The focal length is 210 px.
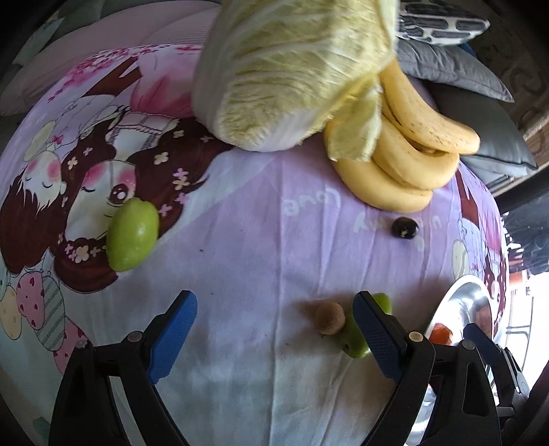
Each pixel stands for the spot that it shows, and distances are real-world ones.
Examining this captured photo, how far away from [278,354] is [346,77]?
179 mm

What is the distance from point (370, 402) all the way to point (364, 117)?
0.738ft

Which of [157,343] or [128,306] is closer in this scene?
[157,343]

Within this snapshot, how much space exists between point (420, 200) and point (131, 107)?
33.0cm

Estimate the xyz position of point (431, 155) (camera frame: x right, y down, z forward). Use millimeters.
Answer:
(156, -79, 153)

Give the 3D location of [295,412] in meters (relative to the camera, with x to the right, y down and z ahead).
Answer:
(0.017, 0.140, 0.123)

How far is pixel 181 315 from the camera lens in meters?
0.092

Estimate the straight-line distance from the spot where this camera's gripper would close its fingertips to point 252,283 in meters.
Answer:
0.021

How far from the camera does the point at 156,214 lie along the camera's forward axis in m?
0.132

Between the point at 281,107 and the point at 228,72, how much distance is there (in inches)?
1.43

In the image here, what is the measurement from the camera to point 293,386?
0.429 feet

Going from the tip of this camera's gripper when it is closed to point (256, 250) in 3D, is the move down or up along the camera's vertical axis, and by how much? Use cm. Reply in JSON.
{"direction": "up", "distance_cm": 2.4}

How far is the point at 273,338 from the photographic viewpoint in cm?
13.9

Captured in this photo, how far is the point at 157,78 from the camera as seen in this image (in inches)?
7.03

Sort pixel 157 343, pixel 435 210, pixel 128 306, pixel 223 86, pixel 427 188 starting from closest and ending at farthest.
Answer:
pixel 157 343, pixel 223 86, pixel 128 306, pixel 427 188, pixel 435 210

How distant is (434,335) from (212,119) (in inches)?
10.61

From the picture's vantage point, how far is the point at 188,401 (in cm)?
11.1

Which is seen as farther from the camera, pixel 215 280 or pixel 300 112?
pixel 215 280

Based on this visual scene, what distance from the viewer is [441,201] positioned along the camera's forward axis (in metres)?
0.222

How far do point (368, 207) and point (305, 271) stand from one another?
9.3 centimetres

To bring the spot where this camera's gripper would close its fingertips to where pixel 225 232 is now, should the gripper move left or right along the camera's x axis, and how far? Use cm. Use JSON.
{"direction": "left", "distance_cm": 3.5}

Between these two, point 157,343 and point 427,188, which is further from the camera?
point 427,188

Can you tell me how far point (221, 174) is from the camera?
16.3 cm

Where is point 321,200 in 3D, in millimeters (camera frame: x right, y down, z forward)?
(40, -30, 172)

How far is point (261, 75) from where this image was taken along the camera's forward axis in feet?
0.272

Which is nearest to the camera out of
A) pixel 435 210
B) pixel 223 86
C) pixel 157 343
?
pixel 157 343

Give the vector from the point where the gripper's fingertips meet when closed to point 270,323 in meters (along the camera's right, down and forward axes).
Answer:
(-0.002, 0.028, 0.011)
